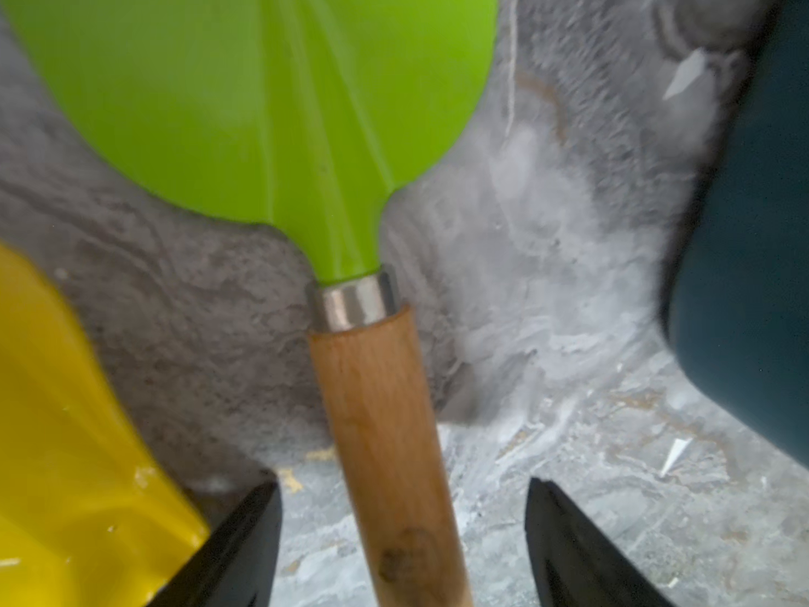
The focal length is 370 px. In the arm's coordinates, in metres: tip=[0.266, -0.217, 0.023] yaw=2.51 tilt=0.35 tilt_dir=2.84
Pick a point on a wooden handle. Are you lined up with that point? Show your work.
Wooden handle: pixel (425, 585)
Going straight down, the gripper lands at: (403, 497)
Error right in the image ≈ -0.003 m
Error up in the image ≈ 0.000 m
Image right, in the arm's axes = (cos(yaw), sin(yaw)) = (cos(2.51), sin(2.51)) = (-0.807, 0.590)
Image up, in the arm's axes = (-sin(yaw), cos(yaw)) = (-0.590, -0.807)
Move = error right × image right + error up × image up = -0.003 × (-0.807, 0.590) + 0.000 × (-0.590, -0.807) = (0.002, -0.002) m
Target = tip + move = (0.266, -0.217) + (0.002, -0.002) = (0.268, -0.219) m
Length of the move = √(0.002² + (-0.002)²) = 0.003 m
Lined up (within 0.02 m)? 0.003 < 0.02, so yes
